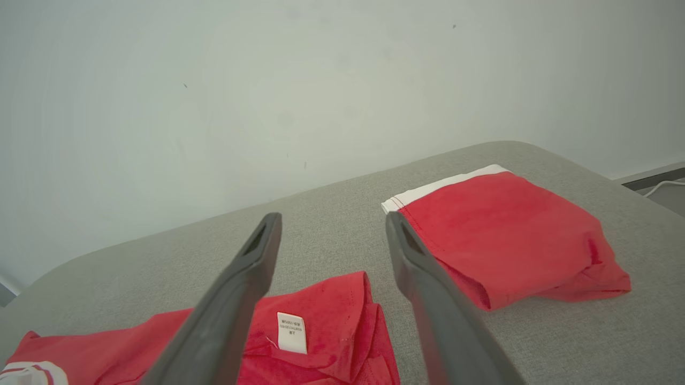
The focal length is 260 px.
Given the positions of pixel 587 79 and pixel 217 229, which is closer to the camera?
pixel 217 229

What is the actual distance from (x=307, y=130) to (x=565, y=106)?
617 millimetres

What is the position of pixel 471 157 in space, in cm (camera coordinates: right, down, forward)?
(22.7, -6.0, 46.0)

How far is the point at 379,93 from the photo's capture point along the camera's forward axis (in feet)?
1.883

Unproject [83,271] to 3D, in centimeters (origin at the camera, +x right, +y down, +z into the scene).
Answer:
(-46.5, 14.5, 45.2)

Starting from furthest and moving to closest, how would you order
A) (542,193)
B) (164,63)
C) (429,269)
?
(164,63) > (542,193) > (429,269)

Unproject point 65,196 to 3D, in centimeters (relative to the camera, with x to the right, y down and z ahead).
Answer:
(-71.7, 1.3, 64.7)

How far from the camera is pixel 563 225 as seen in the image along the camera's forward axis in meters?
0.219

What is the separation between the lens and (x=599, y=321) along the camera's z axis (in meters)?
0.188

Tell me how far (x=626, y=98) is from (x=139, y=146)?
1.176m

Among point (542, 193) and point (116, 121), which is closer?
point (542, 193)

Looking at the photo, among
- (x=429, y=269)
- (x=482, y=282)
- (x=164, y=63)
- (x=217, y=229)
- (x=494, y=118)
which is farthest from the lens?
(x=494, y=118)

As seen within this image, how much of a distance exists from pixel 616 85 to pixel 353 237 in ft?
2.482

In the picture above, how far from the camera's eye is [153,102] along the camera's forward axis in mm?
556

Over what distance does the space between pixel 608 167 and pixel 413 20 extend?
678 mm

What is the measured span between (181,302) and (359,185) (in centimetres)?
30.4

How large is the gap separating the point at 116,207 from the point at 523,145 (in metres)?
0.948

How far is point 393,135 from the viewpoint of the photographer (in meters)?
0.620

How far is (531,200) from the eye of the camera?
0.259 metres

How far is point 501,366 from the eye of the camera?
51 millimetres

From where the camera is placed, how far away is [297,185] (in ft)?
2.187

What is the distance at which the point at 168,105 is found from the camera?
56.0cm
